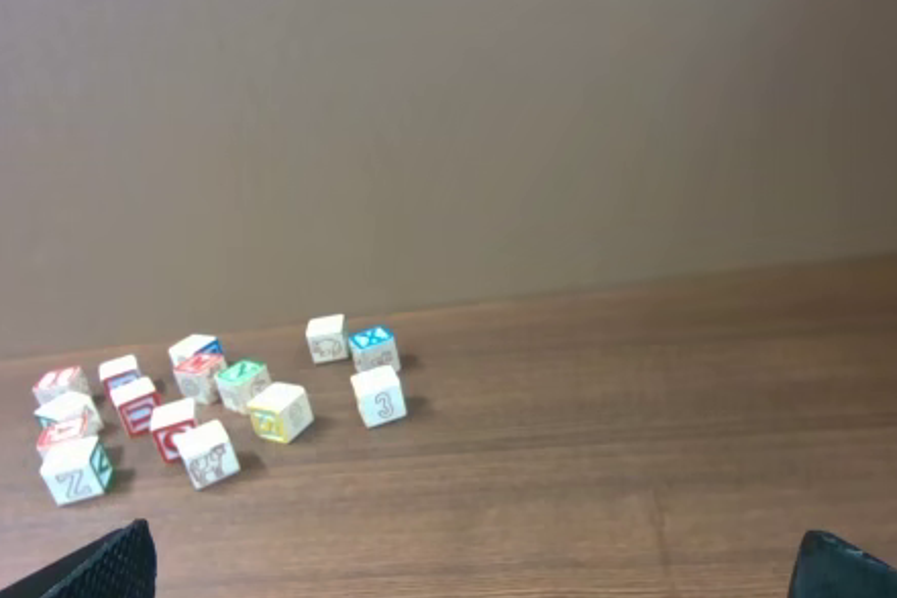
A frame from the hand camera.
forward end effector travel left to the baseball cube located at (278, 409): 319 mm
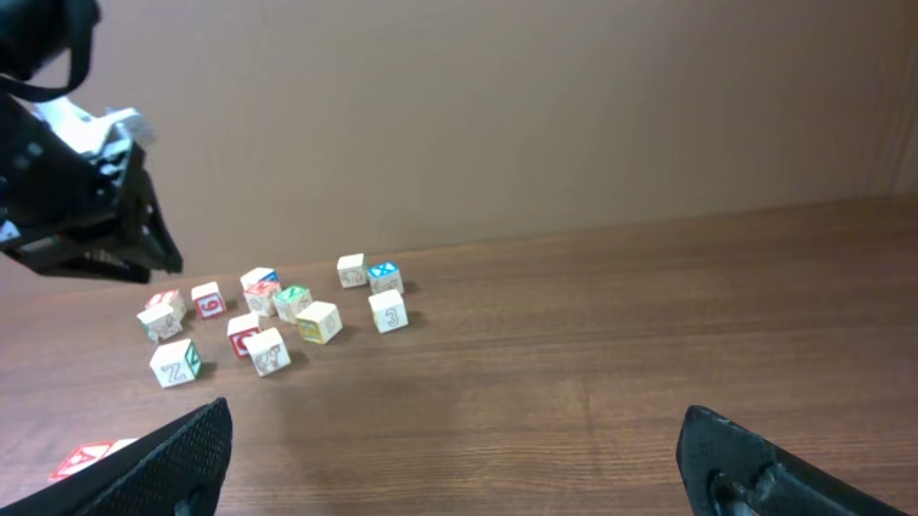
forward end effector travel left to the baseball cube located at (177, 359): 277 mm
